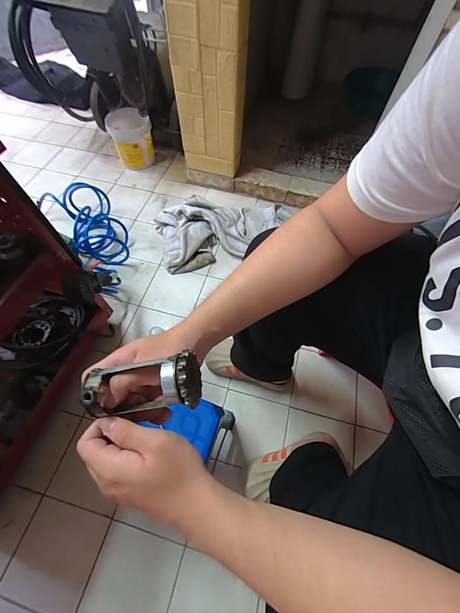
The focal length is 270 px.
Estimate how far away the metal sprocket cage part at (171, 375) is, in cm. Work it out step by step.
Opposite edges: (80, 393), (200, 377)
Actual size ≈ 12.0 cm
Size in the image = √((200 - 80)² + (393 - 377)²) = 121 px
Depth = focal length × actual size / size in the image = 270 × 12.0 / 121 = 26.8 cm
